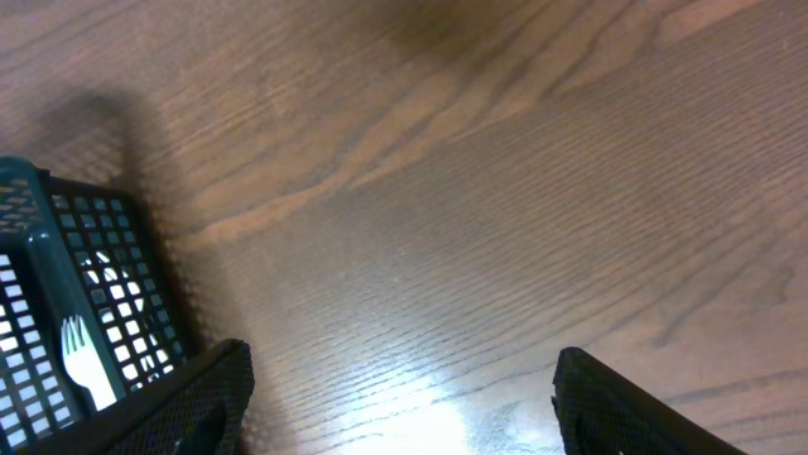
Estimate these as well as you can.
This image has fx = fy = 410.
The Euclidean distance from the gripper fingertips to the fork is 32 cm.
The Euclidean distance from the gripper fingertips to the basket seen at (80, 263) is 23 cm.
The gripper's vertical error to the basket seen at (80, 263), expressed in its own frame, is 5 cm down.
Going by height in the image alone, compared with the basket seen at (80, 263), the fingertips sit lower.
